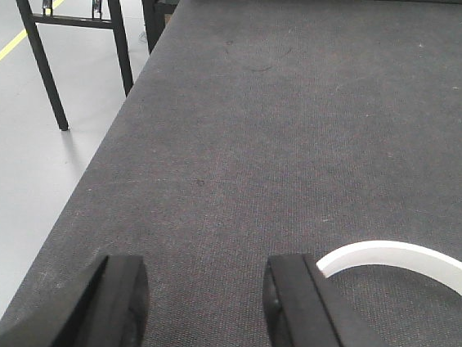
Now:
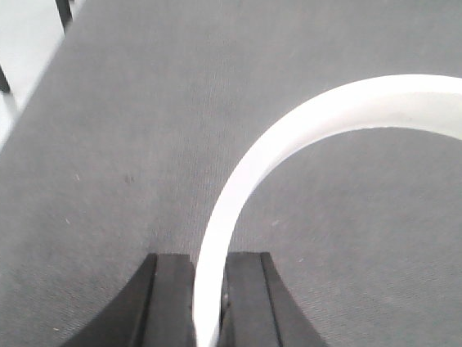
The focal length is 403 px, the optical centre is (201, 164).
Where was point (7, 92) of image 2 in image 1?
[65, 129]
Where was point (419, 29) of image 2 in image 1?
[453, 70]
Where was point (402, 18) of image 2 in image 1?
[438, 60]
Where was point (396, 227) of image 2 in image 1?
[434, 228]
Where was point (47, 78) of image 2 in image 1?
[130, 105]
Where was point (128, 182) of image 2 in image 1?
[200, 185]
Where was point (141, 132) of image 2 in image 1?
[209, 147]
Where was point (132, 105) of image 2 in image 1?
[200, 126]
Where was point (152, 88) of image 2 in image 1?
[216, 113]
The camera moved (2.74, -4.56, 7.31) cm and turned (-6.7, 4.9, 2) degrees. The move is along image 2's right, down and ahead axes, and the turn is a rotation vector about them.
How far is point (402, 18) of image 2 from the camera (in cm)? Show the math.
Match in image 1: (438, 60)
Lens distortion: small
Corrected for the turn = (438, 60) rotated by (6.7, -4.9, -2) degrees = (397, 6)
Disparity in y = 6 − 18 = -12 px
Pixels from centre = 6 − 164 = -158 px
Depth = (focal length × move down − pixels from centre × move ahead) / disparity = (403 × (-4.56) − (-158) × 7.31) / (-12) = (-1837.68 − (-1154.98)) / (-12) = -682.7 / (-12) = 56.9 cm
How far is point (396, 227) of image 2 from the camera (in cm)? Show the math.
Match in image 1: (434, 228)
Lens distortion: small
Corrected for the turn = (434, 228) rotated by (6.7, -4.9, -2) degrees = (389, 171)
Disparity in y = 171 − 227 = -56 px
Pixels from centre = 171 − 164 = 7 px
Depth = (focal length × move down − pixels from centre × move ahead) / disparity = (403 × (-4.56) − 7 × 7.31) / (-56) = (-1837.68 − 51.17) / (-56) = -1888.85 / (-56) = 33.7 cm
